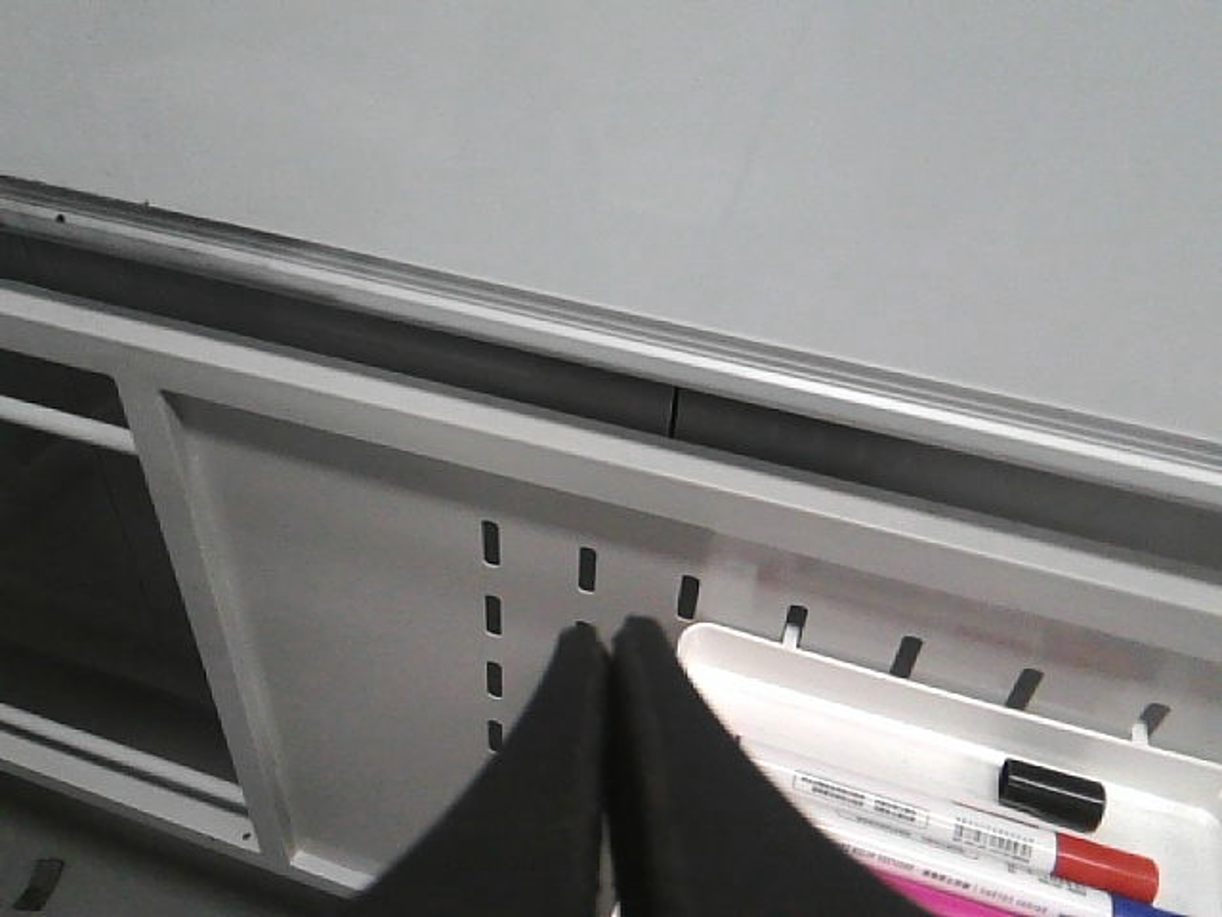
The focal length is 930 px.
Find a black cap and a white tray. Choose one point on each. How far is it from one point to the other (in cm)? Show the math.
Black cap: at (1051, 788), depth ≈ 32.0 cm
White tray: at (898, 734), depth ≈ 34.0 cm
Gap in the image plane ≈ 4.7 cm
Depth gap = 34.0 - 32.0 = 2.0 cm
Straight-line distance = √(gap in the image plane² + depth gap²) = √(4.7² + 2.0²) = 5.1 cm
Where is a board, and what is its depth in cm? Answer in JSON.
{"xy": [764, 172], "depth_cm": 24.4}
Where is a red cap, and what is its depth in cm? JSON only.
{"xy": [1098, 866], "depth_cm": 30.1}
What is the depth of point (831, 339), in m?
0.266
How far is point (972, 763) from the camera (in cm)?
33.6
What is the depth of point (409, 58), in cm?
25.5
